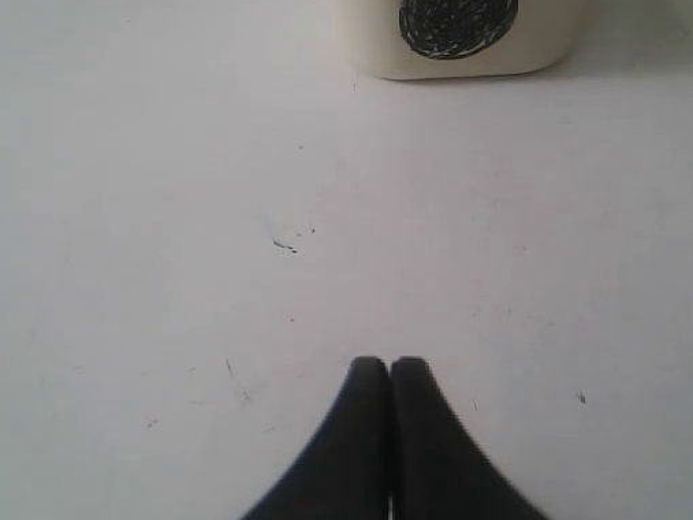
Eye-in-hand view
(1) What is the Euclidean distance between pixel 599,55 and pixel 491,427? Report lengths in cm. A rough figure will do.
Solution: about 29 centimeters
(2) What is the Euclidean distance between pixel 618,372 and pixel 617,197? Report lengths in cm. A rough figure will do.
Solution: about 11 centimeters
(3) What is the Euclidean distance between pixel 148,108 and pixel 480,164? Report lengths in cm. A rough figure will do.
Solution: about 21 centimeters
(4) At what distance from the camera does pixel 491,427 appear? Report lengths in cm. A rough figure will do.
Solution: about 25 centimeters
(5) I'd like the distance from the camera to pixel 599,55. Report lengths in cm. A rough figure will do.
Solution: about 43 centimeters
